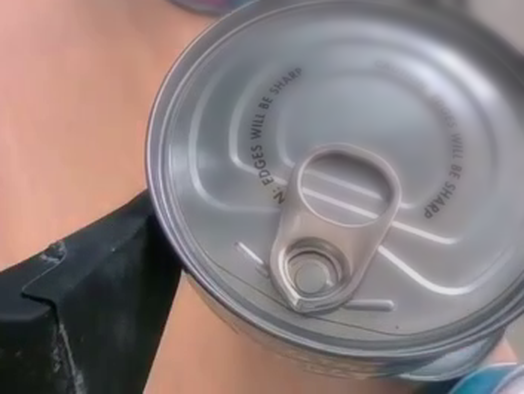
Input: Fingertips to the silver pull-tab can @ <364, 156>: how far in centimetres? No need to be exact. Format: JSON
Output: {"answer_cm": 2}
